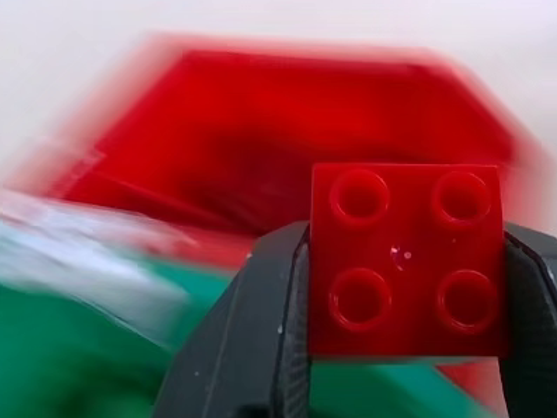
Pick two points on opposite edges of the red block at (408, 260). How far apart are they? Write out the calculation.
Actual span ≈ 3.1 cm
Edges: (408, 164), (408, 356)
Span in pixels = 356 - 164 = 192 px
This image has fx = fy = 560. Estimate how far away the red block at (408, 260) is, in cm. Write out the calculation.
Distance = focal length × actual span / span in pixels = 560 × 3.1 / 192 = 9.0 cm
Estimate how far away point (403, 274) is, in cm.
8.9
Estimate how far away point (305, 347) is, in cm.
8.2
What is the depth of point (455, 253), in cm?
8.9
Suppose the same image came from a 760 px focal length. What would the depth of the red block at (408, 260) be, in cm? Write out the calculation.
Distance = focal length × actual span / span in pixels = 760 × 3.1 / 192 = 12.3 cm
